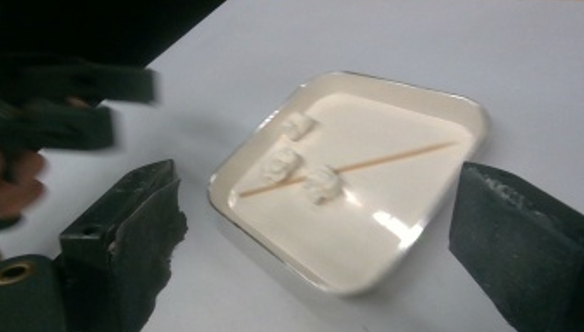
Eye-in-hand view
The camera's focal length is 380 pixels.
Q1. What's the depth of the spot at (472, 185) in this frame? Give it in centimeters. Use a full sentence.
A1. From where the picture was taken, the spot at (472, 185) is about 8.8 cm away.

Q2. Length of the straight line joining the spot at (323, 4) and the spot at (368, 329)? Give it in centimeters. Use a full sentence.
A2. Going straight from the spot at (323, 4) to the spot at (368, 329) covers 36.9 cm.

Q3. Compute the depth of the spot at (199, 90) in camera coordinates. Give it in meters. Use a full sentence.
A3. The spot at (199, 90) appears at a camera distance of 0.416 m.

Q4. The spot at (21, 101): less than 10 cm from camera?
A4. no

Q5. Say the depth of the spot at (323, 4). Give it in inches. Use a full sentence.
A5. The estimated depth of the spot at (323, 4) from the camera is 17.3 in.

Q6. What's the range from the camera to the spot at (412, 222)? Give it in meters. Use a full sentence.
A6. From the lens, the spot at (412, 222) is about 0.216 m away.

